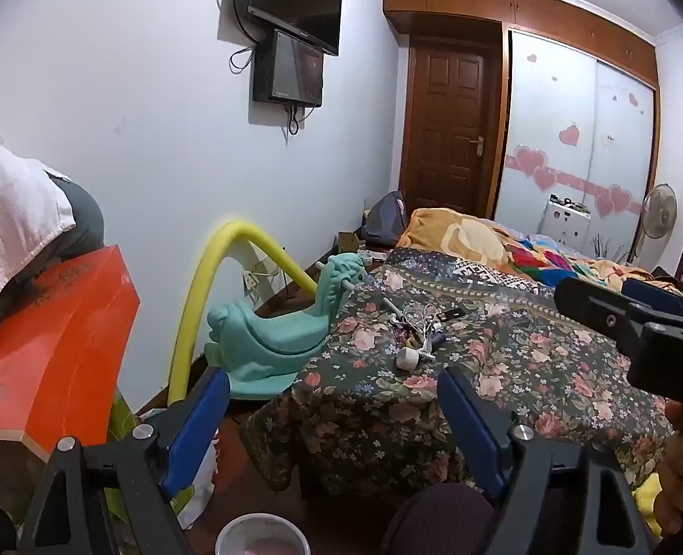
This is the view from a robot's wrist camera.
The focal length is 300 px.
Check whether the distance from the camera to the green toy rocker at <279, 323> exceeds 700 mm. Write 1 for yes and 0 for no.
1
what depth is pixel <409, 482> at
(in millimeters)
404 mm from the camera.
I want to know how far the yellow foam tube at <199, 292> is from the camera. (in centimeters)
89.4 cm from the camera.
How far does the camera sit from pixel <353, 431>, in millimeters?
Somewhere near 429 mm.
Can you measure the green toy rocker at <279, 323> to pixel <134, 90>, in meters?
That's roughly 0.854 m.
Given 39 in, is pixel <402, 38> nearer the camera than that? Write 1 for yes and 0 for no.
0
